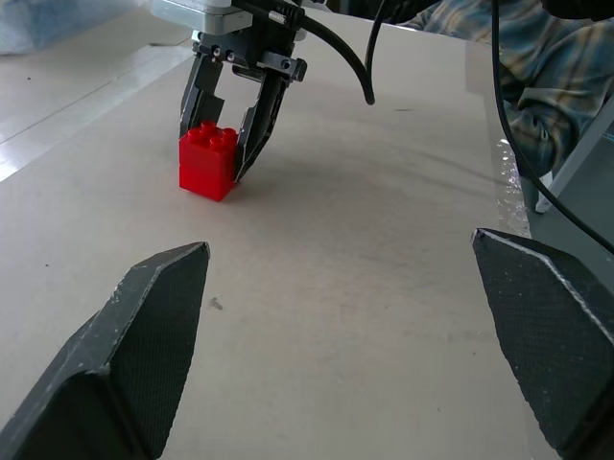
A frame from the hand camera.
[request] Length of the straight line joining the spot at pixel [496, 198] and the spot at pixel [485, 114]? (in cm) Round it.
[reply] About 14 centimeters
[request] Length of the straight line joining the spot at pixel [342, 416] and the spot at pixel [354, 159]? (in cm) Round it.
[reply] About 20 centimeters
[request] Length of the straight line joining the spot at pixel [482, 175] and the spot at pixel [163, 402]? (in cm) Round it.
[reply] About 30 centimeters
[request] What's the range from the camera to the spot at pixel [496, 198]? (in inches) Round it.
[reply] About 11 inches
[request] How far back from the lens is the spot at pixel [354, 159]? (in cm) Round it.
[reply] About 30 centimeters
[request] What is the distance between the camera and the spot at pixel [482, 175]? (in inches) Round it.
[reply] About 12 inches
